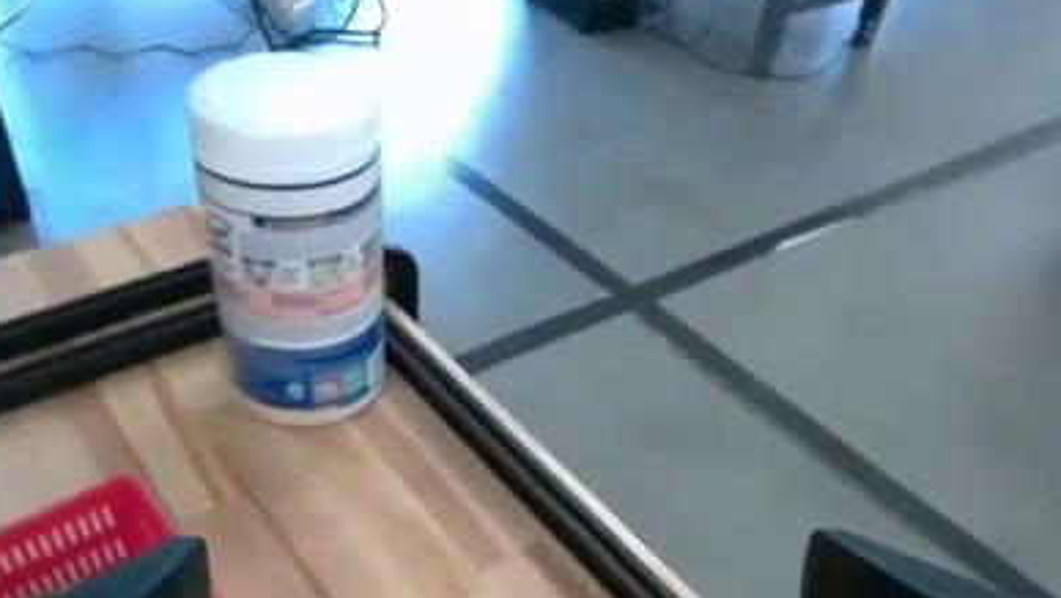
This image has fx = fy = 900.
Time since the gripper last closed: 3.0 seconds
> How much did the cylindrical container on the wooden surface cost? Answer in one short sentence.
I can't tell its price from the photo.
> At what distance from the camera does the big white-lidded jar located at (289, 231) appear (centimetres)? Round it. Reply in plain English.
Depth: 49 centimeters.
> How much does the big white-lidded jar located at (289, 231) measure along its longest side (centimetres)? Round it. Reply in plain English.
Roughly 22 centimeters.
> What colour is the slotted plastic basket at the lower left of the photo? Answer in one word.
Red
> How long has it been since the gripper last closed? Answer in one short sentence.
It has been 3.0 seconds since the gripper last closed.
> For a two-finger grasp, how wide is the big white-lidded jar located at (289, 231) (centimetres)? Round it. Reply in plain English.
Best guess: 10 centimeters.
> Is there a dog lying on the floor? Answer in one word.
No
